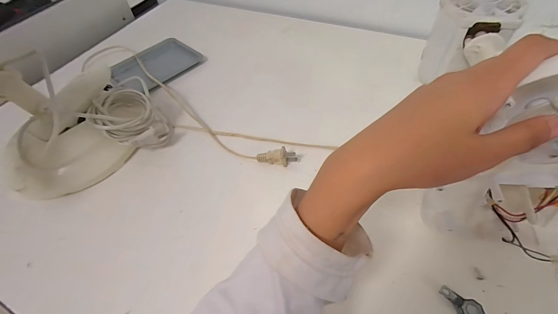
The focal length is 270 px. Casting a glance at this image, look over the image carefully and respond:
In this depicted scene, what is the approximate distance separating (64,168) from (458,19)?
1.885 ft

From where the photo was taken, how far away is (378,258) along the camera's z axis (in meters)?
0.295

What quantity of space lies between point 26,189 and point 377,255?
0.454 meters

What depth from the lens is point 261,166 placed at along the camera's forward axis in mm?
388

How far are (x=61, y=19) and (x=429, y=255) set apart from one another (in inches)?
30.06

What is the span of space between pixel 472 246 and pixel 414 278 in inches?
3.03

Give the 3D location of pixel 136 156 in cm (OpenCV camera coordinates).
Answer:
(-22.2, 0.0, 42.2)

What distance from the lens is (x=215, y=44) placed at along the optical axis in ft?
1.885

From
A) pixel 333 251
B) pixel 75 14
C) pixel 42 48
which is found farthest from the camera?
pixel 75 14

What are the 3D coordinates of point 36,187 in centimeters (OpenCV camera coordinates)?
(-32.5, 4.0, 36.3)

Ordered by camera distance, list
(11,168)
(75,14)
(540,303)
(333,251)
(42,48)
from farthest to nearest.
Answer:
(75,14) > (42,48) > (11,168) > (540,303) > (333,251)

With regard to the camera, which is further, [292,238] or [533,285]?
[533,285]

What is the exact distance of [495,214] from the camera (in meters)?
0.298

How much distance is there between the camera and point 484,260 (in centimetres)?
28.8

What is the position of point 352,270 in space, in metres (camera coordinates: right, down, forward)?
(0.049, 0.076, 0.181)

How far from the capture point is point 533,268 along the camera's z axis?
27.8 centimetres

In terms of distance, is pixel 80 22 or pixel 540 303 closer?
pixel 540 303

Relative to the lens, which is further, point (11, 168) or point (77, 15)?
point (77, 15)

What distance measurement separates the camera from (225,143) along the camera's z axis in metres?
0.412

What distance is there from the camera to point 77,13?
23.22 inches

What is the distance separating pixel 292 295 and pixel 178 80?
45.5 centimetres

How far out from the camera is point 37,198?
37.0cm

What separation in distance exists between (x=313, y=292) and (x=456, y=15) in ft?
1.306
